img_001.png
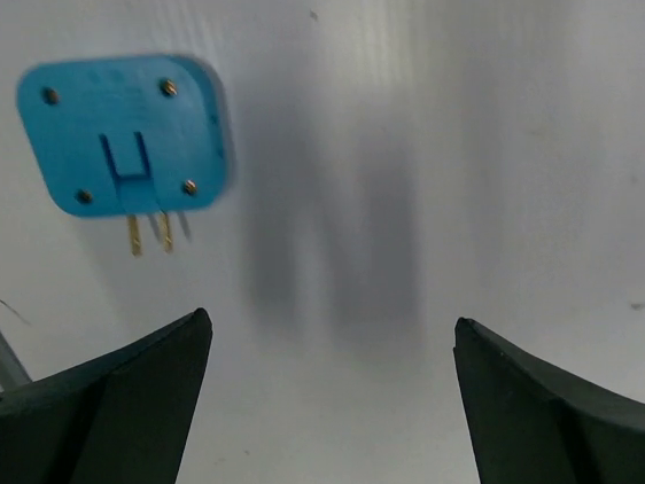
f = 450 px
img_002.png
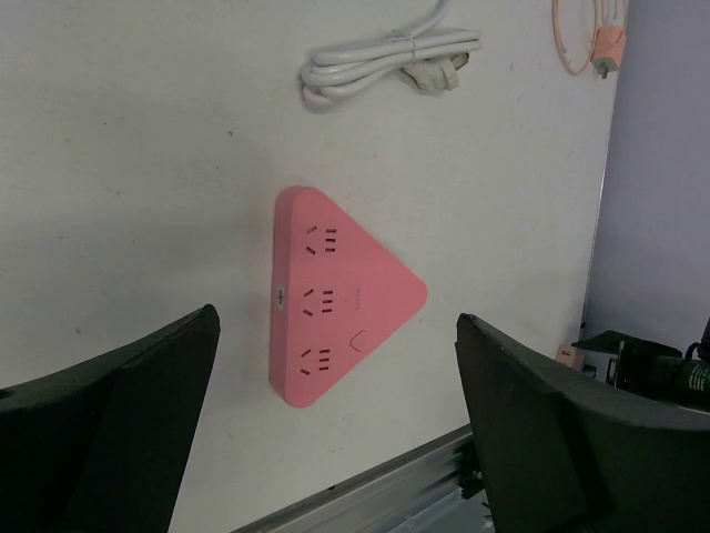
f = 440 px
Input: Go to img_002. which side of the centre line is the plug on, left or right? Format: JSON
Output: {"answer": "right"}
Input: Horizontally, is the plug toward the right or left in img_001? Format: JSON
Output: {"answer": "left"}
